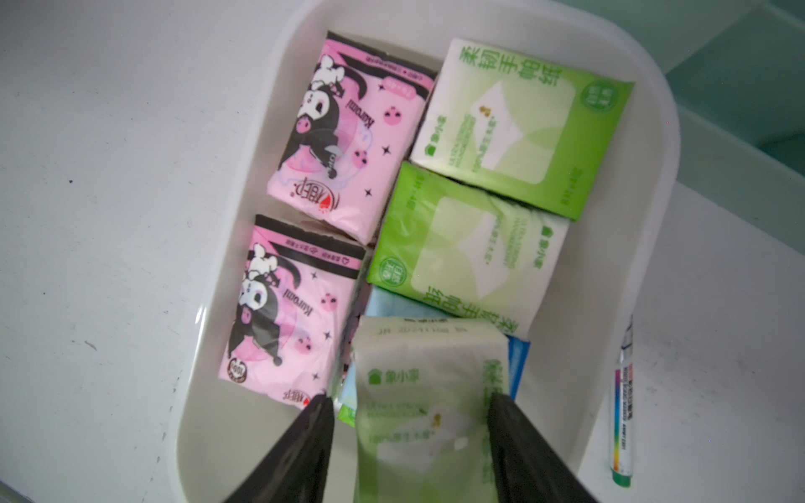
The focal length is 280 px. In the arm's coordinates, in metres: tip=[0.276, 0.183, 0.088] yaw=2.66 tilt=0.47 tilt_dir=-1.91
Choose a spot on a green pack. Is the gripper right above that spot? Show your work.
Green pack: at (427, 375)
Spot straight below the gripper: (404, 411)
Error right in the image ≈ 0.007 m
Error up in the image ≈ 0.016 m
Image right, in the arm's axes = (cos(yaw), sin(yaw)) = (cos(2.66), sin(2.66)) = (-0.886, 0.463)
Image up, in the arm's axes = (-sin(yaw), cos(yaw)) = (-0.463, -0.886)
Move = error right × image right + error up × image up = 0.007 × (-0.886, 0.463) + 0.016 × (-0.463, -0.886) = (-0.014, -0.011) m
New position = tip + move = (0.276, 0.183) + (-0.014, -0.011) = (0.262, 0.172) m
Length of the move = √((-0.014)² + (-0.011)²) = 0.018 m
Lined up (within 0.02 m)? 0.018 < 0.02, so yes
